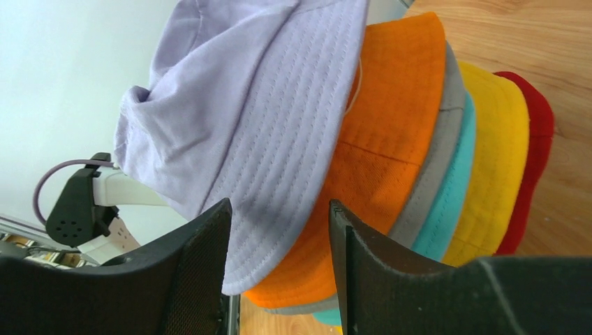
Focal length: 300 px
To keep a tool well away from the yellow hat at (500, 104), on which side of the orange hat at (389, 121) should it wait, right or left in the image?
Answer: left
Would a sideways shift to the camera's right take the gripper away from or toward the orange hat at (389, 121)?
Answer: toward
